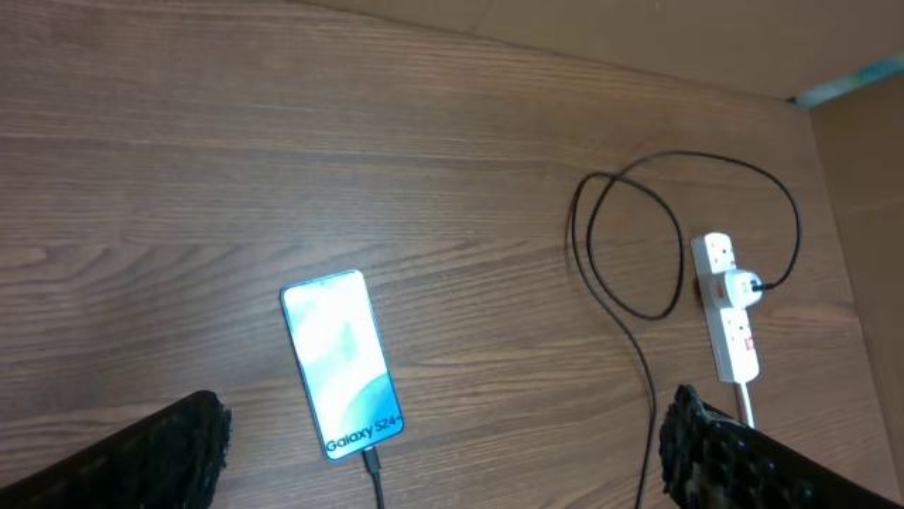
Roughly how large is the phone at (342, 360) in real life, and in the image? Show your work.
Actual size ~ 15.6 cm
Endpoints: (319, 279), (366, 446)
Size in pixels = sqrt((366 - 319)**2 + (446 - 279)**2) = 173 px
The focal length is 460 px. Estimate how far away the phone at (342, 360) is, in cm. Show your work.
Depth = focal length * actual size / size in pixels = 460 * 15.6 / 173 = 41.5 cm
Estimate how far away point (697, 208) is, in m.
0.685
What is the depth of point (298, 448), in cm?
39.4
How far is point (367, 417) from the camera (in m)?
0.415
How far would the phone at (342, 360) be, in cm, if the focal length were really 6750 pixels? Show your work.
Depth = focal length * actual size / size in pixels = 6750 * 15.6 / 173 = 608.7 cm
